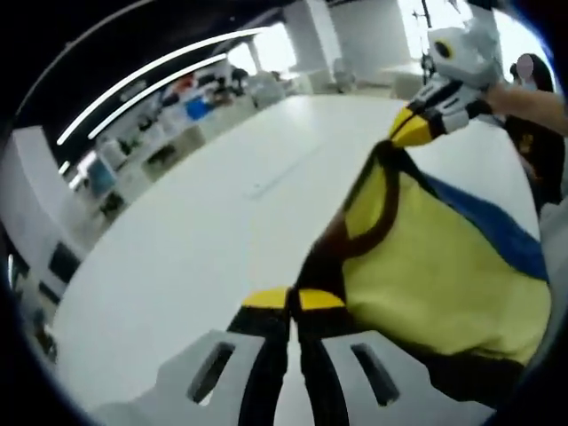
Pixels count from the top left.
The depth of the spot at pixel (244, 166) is 0.502 metres.
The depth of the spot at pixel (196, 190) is 0.490 metres.
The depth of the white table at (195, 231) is 0.362 metres.
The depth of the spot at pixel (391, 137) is 0.176 metres.
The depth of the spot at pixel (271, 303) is 0.087 metres.
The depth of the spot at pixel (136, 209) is 0.574 metres.
